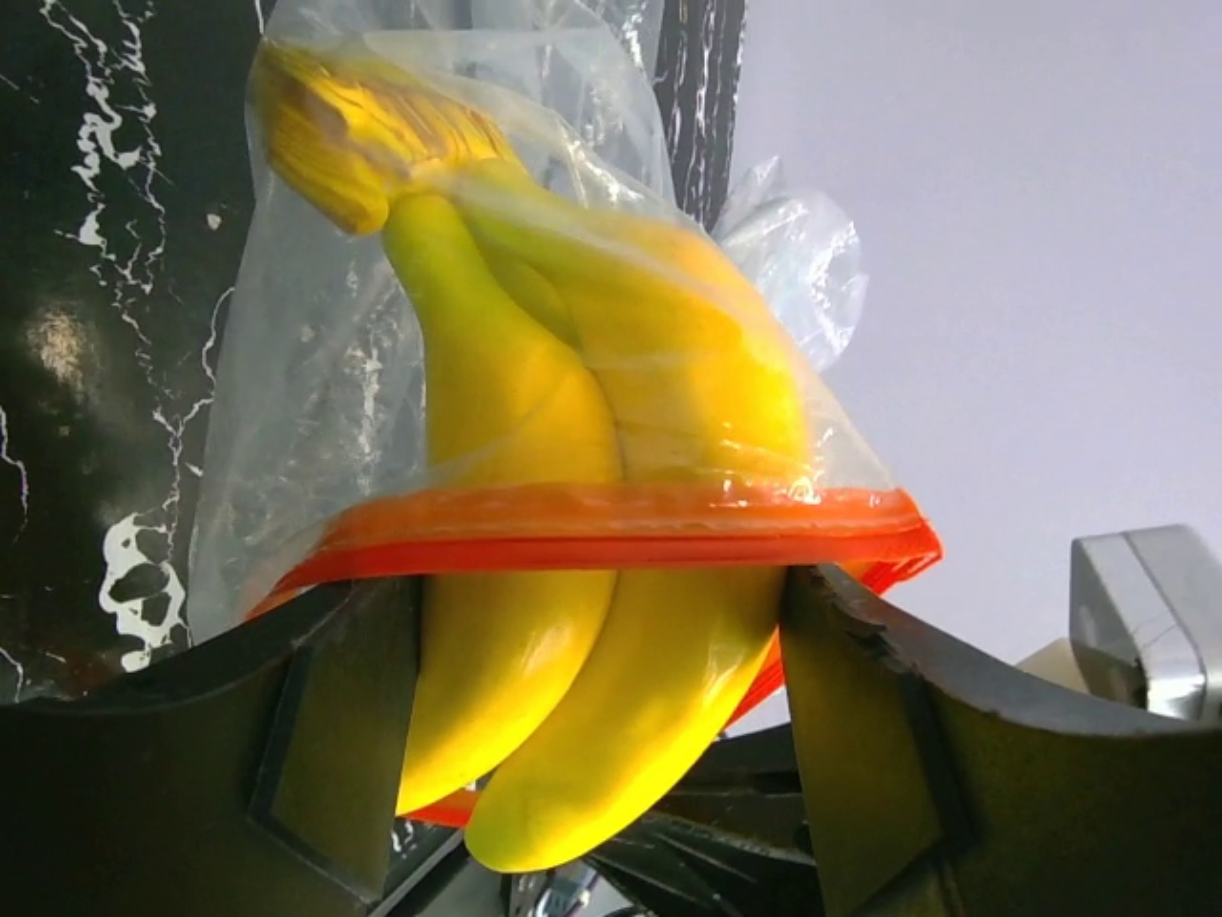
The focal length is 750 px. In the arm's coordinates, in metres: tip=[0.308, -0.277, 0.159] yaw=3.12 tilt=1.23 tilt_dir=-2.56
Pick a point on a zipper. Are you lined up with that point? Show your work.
Zipper: pixel (611, 520)
Going straight down, the gripper lands at: (110, 466)
Offset right in the image ≈ -0.028 m (as if seen from straight overhead; perspective puts the point's pixel right of the landing spot)
Offset up in the image ≈ 0.021 m (as if seen from straight overhead; perspective puts the point's pixel below the landing spot)
Image right, in the arm's axes = (cos(yaw), sin(yaw)) = (cos(3.12), sin(3.12)) = (-1.000, 0.022)
Image up, in the arm's axes = (-sin(yaw), cos(yaw)) = (-0.022, -1.000)
Move = offset right × image right + offset up × image up = -0.028 × (-1.000, 0.022) + 0.021 × (-0.022, -1.000) = (0.028, -0.022) m
Target = tip + move = (0.308, -0.277) + (0.028, -0.022) = (0.336, -0.299) m
Distance to move = √(0.028² + (-0.022)²) = 0.036 m
Lined up (within 0.02 m)? 0.036 ≥ 0.02, so no
